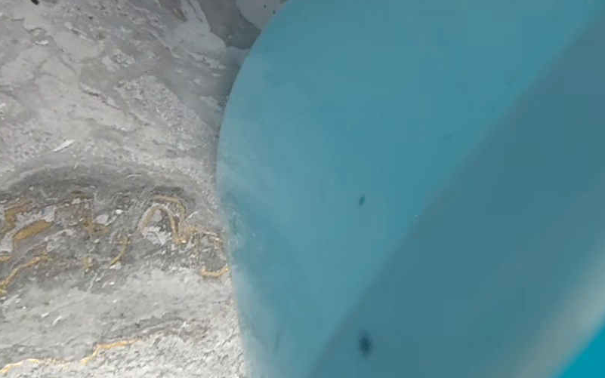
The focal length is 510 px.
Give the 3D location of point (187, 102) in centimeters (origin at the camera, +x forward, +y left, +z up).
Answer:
(21.3, 4.9, 3.4)

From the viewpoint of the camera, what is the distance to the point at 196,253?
224mm

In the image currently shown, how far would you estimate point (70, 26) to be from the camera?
0.617 feet

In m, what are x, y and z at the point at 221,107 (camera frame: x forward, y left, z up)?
(0.220, 0.036, 0.033)

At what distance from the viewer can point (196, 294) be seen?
0.739ft

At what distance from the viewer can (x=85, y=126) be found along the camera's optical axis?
196 mm

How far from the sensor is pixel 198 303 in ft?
0.74

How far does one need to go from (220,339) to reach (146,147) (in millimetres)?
89

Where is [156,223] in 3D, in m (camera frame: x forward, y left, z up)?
(0.214, 0.062, -0.014)

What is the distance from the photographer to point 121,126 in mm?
202

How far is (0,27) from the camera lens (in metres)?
0.18

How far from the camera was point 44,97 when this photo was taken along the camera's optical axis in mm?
188

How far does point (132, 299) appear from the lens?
213 millimetres
